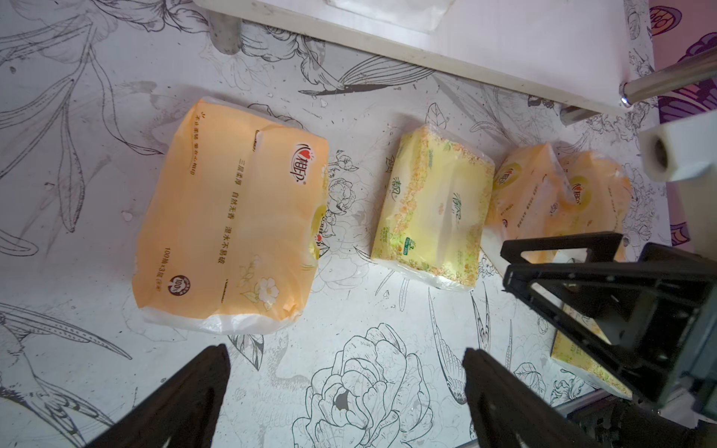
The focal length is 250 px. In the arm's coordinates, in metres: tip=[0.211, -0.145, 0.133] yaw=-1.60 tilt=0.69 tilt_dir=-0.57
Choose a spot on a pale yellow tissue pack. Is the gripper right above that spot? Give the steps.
Pale yellow tissue pack: at (227, 251)
Spot straight below the gripper: (300, 311)
Gap right in the picture ≈ -0.046 m
Gap up in the picture ≈ 0.039 m
Picture right, in the arm's axes = (cos(yaw), sin(yaw)) = (cos(-1.60), sin(-1.60)) = (-0.029, -1.000)
Picture up, in the arm's axes = (-sin(yaw), cos(yaw)) = (1.000, -0.029)
Move = gap right × picture right + gap up × picture up = -0.046 × (-0.029, -1.000) + 0.039 × (1.000, -0.029) = (0.040, 0.045) m
Goal = tip + move = (0.211, -0.145) + (0.040, 0.045) = (0.251, -0.100) m
Length of the move = √(0.040² + 0.045²) = 0.060 m
Lined up (within 0.02 m)? 0.060 ≥ 0.02, so no
